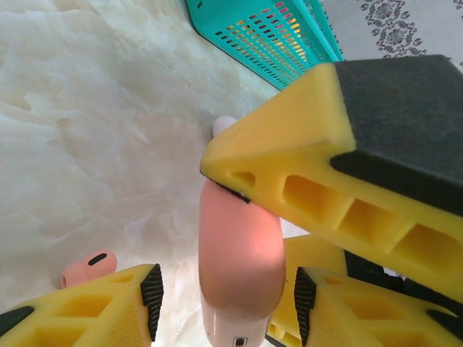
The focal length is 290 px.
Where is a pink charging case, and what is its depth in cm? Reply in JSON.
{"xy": [241, 247], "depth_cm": 6.3}
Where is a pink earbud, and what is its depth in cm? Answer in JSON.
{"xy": [98, 264], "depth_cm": 11.9}
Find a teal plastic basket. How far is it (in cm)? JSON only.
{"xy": [278, 39], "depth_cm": 32.0}
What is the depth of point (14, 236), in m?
0.110
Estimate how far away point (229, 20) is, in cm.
28.1
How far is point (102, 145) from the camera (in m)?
0.157
